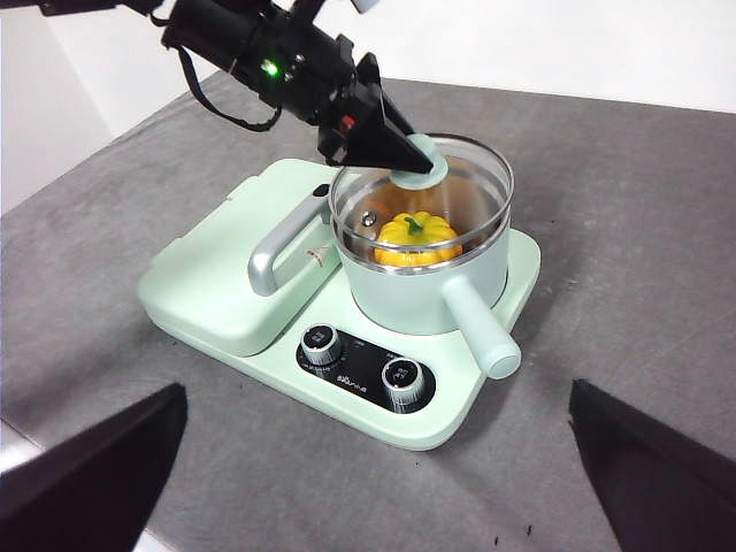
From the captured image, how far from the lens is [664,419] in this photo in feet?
1.415

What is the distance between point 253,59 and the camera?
0.359 meters

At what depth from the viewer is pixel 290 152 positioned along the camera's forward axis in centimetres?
83.2

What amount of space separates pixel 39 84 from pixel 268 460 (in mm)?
1373

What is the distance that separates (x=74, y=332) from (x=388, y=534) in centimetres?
44.8

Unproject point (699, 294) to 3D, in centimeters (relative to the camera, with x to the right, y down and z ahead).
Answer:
(31.5, 2.0, 50.9)

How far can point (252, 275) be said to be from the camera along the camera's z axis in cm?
47.7

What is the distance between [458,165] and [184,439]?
364mm

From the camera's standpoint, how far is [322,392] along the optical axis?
441 mm

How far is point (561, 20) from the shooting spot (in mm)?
743

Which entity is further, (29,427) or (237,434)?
(29,427)

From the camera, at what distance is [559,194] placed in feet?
2.127

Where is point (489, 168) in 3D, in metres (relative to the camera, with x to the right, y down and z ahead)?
(0.099, -0.093, 0.458)

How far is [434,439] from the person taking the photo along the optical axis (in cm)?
40.3

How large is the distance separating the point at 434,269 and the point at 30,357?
0.500m

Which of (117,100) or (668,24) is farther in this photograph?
(117,100)

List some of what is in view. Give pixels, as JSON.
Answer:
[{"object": "pumpkin", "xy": [416, 238]}]
